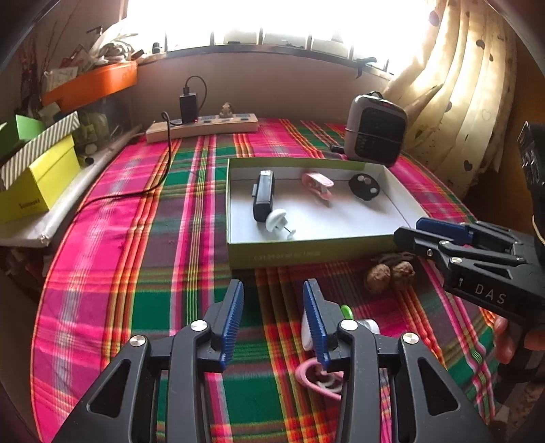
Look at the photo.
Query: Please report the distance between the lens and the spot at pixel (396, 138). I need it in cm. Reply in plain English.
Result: Seen from the camera, the spot at pixel (396, 138) lies at a depth of 31.1 centimeters.
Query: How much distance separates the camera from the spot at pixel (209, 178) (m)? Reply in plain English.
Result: In camera coordinates, the spot at pixel (209, 178) has a depth of 0.280 meters.
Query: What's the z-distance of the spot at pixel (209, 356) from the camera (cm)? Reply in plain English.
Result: The estimated depth of the spot at pixel (209, 356) from the camera is 6.4 centimeters.
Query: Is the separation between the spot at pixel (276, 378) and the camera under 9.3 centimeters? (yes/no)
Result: No.
